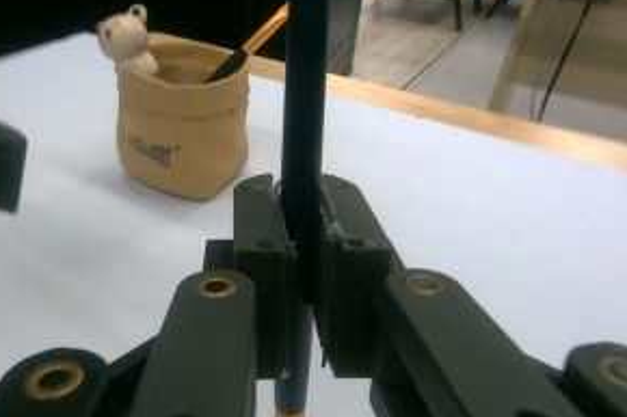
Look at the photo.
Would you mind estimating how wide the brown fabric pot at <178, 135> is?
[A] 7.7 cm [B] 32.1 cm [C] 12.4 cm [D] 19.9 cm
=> [A] 7.7 cm
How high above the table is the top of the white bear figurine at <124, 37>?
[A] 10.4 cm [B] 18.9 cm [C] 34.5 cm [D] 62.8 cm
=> [A] 10.4 cm
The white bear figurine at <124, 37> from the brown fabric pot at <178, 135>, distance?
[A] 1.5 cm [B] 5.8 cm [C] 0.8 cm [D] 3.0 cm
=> [B] 5.8 cm
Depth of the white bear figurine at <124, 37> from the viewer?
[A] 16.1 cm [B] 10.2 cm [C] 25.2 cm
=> [C] 25.2 cm
